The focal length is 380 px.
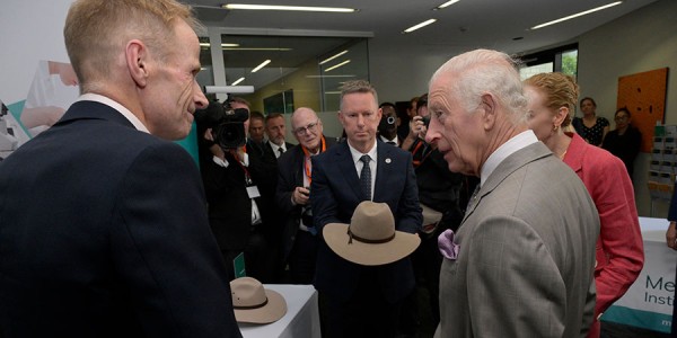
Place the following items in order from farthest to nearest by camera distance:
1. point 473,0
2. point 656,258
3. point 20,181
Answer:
point 473,0 → point 656,258 → point 20,181

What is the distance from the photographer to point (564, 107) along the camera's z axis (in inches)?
55.7

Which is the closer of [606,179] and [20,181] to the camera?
[20,181]

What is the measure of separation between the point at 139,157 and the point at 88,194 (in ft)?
0.28

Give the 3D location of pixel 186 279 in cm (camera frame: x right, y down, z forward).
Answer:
(-23, 17, 58)

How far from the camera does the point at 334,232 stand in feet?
5.61

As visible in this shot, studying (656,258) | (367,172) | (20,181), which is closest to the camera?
(20,181)

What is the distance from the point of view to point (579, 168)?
1.36 meters

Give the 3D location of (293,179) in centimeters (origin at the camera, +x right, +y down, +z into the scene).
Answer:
(-29, 7, 247)

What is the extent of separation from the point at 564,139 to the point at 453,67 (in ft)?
2.53

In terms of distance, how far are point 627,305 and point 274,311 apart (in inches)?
98.5

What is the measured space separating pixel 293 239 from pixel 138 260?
1863 millimetres

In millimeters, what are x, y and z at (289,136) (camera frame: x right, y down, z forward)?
(-914, -599, 7152)

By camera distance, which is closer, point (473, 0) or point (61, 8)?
point (61, 8)

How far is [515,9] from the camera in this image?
6234 millimetres

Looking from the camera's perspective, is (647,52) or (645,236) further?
(647,52)

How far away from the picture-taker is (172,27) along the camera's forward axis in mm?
744

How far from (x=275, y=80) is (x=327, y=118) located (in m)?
1.22

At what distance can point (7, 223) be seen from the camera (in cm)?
58

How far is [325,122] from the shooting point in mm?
7527

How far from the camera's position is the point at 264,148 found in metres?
2.81

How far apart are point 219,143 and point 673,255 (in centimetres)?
288

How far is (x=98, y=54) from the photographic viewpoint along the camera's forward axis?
2.27 feet
